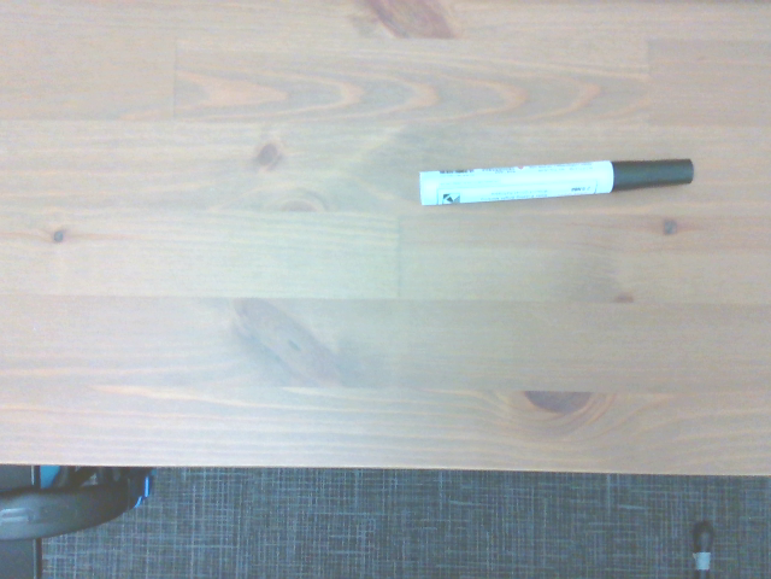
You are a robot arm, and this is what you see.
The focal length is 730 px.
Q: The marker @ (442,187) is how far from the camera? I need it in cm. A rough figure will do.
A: 36 centimetres
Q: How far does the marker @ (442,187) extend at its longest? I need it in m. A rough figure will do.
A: 0.14 metres
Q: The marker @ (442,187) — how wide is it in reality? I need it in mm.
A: 15 millimetres
